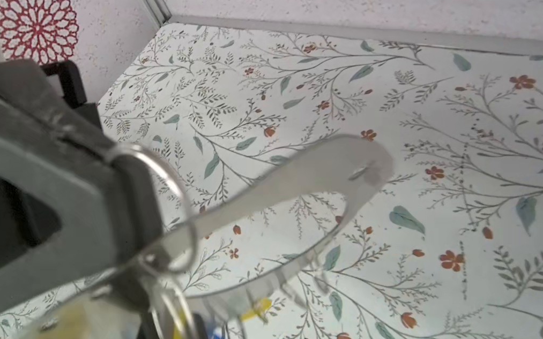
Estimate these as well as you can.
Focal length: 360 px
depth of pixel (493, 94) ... 43.5 cm
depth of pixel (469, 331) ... 33.5 cm
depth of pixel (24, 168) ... 6.1 cm
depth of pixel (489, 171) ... 39.4 cm
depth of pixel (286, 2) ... 60.3 cm
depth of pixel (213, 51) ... 63.0 cm
